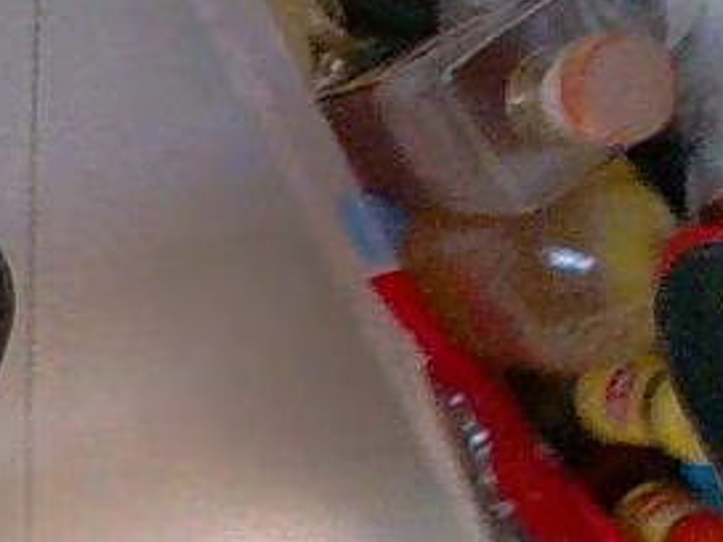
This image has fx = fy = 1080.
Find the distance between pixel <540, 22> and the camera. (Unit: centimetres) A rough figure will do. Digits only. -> 39
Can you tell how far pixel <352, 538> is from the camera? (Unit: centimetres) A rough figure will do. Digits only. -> 67
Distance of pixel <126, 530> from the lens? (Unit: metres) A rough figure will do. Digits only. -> 0.63
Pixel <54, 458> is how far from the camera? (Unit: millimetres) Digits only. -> 615
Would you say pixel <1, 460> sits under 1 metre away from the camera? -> Yes
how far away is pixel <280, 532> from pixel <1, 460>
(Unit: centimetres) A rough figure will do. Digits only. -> 17
